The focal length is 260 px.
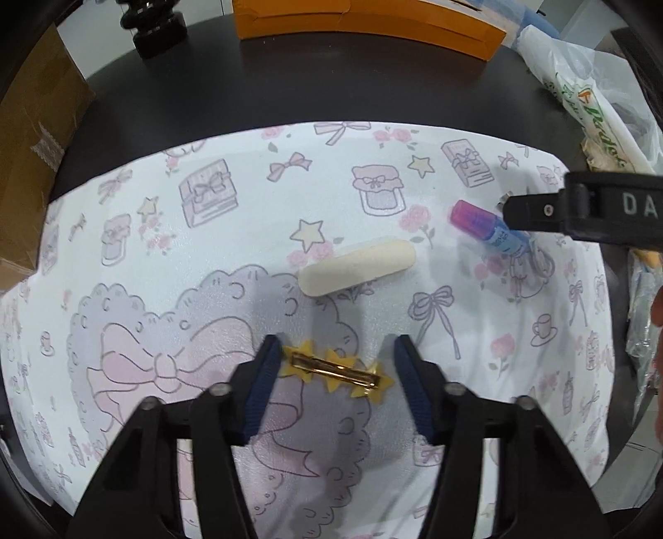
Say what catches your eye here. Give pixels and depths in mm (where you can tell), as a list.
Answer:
- dark table [290,87]: 165 mm
- brown carton [36,149]
- cream oval eraser-like block [357,267]: 130 mm
- orange box [365,21]
- white mat [231,231]: 136 mm
- yellow star hair clip [335,370]: 122 mm

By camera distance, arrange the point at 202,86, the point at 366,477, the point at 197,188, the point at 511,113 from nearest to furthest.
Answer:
the point at 366,477 → the point at 197,188 → the point at 202,86 → the point at 511,113

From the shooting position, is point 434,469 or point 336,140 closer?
point 434,469

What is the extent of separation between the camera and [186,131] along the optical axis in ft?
0.491

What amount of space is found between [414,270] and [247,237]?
0.316 feet

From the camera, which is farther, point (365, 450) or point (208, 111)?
point (208, 111)

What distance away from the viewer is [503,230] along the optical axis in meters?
0.132

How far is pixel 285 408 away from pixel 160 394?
78 millimetres

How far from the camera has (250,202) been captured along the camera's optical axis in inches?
5.53

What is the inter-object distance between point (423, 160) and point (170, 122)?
0.206 meters

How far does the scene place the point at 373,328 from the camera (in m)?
0.131

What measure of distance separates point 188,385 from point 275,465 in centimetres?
6.6

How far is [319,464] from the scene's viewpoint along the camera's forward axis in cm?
11.2

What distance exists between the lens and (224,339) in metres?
0.123

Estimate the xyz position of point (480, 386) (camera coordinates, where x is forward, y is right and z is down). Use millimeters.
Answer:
(129, 88, 69)

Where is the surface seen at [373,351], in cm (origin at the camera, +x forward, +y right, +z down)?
(12.9, 1.9, 4.1)

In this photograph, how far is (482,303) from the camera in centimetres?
14.0

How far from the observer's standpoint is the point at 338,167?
15.0 cm
